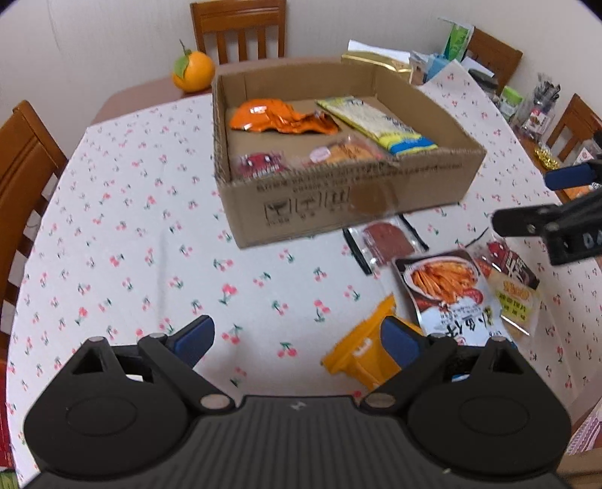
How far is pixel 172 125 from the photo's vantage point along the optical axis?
0.36 meters

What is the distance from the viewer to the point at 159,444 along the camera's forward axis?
0.136 feet

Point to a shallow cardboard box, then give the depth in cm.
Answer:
(338, 210), 23.6 cm

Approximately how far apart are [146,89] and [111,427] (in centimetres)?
64.3

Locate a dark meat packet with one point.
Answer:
(387, 242)

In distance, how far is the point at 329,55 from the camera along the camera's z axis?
1.10m

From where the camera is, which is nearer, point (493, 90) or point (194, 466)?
point (194, 466)

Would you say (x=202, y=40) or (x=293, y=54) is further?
(x=293, y=54)

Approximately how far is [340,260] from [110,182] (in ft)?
0.99

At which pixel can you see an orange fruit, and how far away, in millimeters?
(192, 72), 390 millimeters

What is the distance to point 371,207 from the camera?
0.801ft

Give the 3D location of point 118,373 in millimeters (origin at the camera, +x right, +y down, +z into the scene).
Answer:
(-52, 35, 63)

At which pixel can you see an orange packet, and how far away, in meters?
(278, 119), 0.315 meters

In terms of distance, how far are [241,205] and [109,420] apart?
170mm

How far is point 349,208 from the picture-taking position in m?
0.24

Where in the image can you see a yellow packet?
[361, 357]

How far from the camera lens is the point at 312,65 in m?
0.34

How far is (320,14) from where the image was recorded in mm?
908

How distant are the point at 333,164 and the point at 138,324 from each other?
0.659 ft

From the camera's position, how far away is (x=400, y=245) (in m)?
0.25

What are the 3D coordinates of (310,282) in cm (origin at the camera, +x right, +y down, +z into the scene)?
(1.1, 2.5, 23.0)

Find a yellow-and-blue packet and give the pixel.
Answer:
(380, 124)

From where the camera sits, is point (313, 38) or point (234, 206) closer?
point (234, 206)
